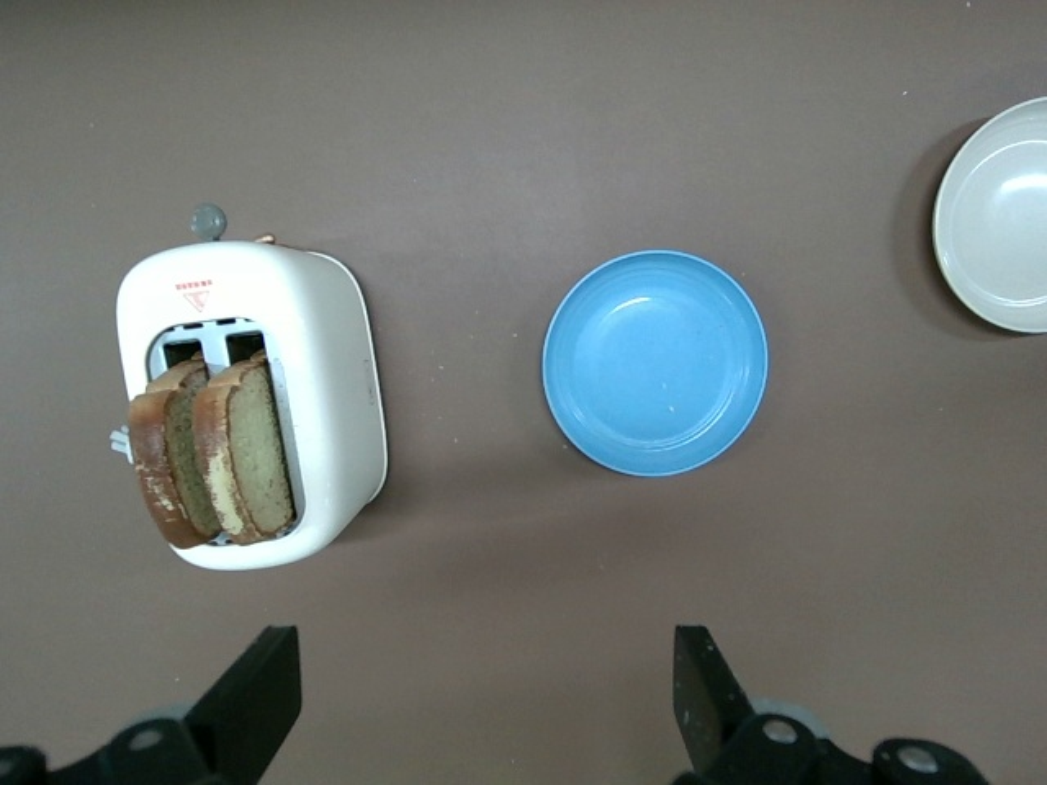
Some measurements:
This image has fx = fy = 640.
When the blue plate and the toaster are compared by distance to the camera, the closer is the toaster.
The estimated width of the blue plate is 19.6 centimetres.
